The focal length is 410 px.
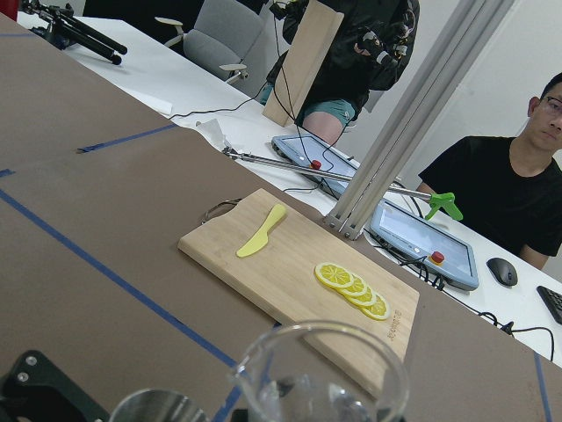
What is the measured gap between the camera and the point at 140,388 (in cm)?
37.7

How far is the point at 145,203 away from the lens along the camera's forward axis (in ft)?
1.943

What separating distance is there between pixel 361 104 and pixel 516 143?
0.631 m

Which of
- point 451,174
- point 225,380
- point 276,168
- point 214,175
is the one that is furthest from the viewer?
point 451,174

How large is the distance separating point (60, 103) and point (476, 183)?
4.195 ft

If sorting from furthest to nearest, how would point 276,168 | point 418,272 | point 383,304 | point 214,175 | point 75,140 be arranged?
point 276,168 → point 418,272 → point 214,175 → point 75,140 → point 383,304

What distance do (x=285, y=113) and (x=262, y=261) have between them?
2.965ft

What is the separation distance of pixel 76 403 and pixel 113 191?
0.440 m

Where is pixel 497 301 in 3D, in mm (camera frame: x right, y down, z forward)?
(552, 237, 1038)

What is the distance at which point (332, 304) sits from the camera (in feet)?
1.834

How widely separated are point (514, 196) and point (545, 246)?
0.671ft

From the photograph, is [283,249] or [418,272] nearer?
[283,249]

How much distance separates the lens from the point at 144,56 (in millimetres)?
1391

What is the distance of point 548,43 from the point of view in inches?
82.89

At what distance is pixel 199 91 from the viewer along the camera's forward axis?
1.343 meters

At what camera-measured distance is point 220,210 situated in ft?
2.134

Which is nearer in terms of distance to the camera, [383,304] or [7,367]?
[7,367]

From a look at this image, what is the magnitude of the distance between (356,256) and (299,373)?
1.604 ft

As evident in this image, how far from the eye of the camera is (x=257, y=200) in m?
0.696

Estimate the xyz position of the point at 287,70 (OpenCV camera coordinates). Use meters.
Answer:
(0.018, -0.455, 1.332)

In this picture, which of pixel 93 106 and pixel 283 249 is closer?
pixel 283 249

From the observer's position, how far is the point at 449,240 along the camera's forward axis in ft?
3.744

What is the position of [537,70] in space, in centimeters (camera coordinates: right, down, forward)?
(137.2, -74.4, 216.8)
